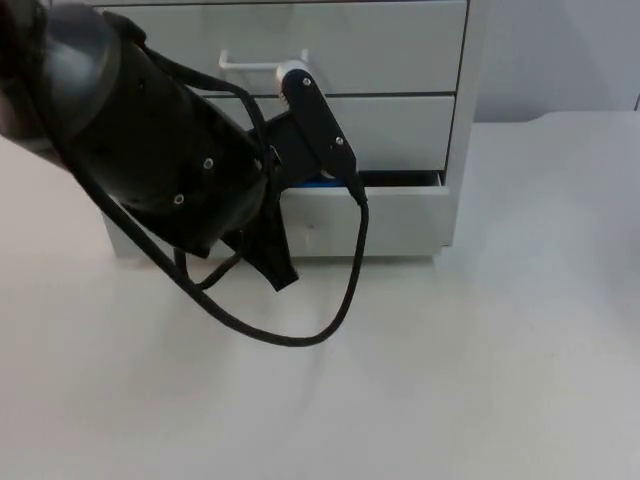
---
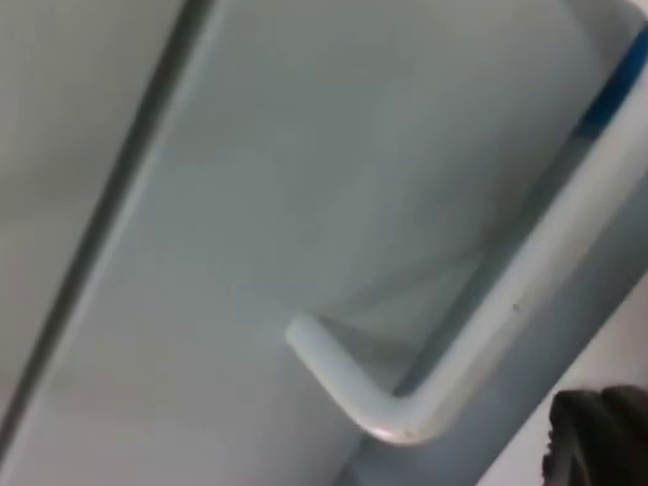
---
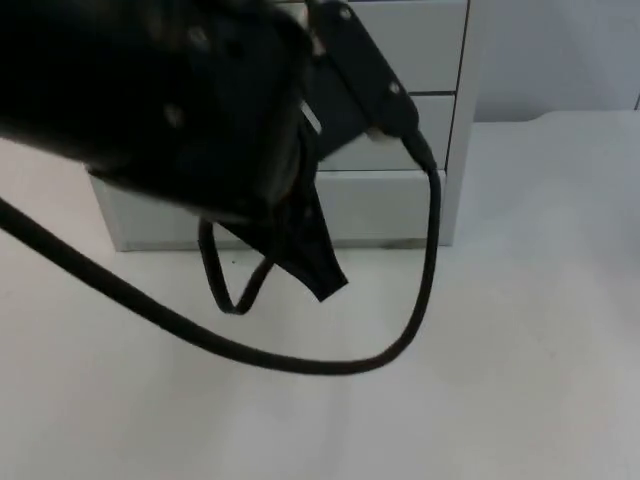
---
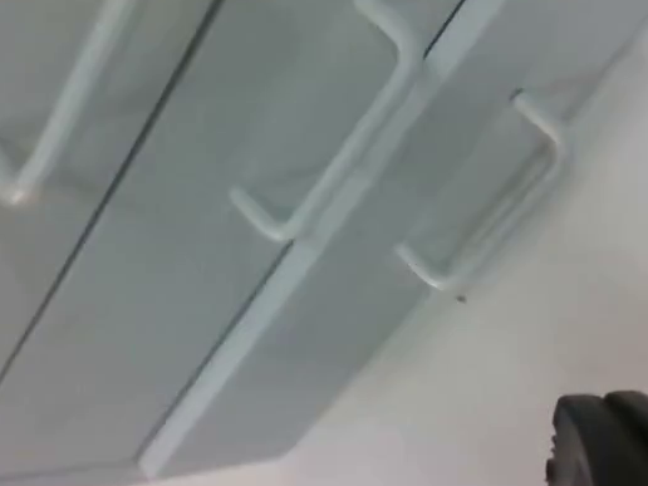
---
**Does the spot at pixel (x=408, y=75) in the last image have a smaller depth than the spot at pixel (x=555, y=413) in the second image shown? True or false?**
false

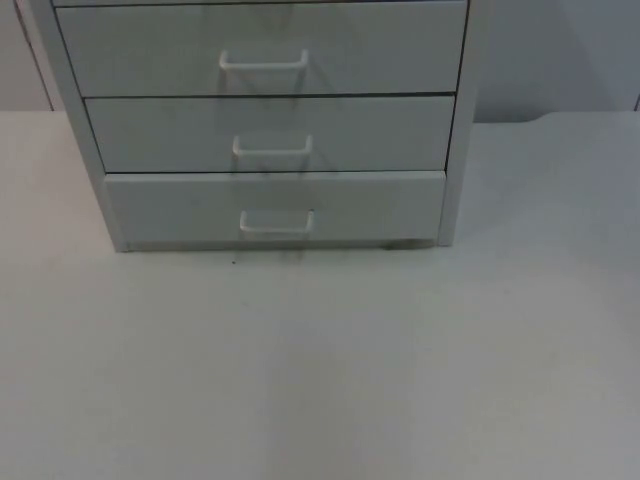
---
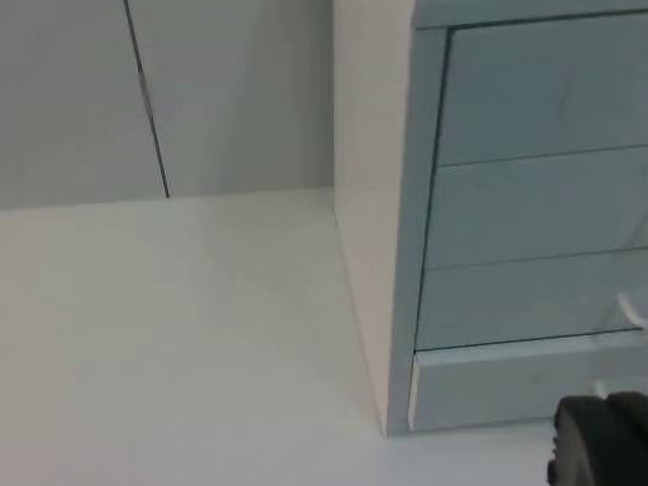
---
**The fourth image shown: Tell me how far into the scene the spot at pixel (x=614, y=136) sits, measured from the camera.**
roughly 0.292 metres

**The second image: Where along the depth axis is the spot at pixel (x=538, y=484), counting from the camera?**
roughly 0.213 metres

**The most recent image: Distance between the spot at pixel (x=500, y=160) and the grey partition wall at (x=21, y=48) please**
roughly 0.429 metres

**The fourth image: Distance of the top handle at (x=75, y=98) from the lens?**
roughly 0.169 metres

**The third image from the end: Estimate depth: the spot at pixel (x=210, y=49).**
roughly 0.185 metres

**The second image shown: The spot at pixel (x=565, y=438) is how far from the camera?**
roughly 0.111 metres

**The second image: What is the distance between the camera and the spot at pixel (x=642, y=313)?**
roughly 0.196 metres

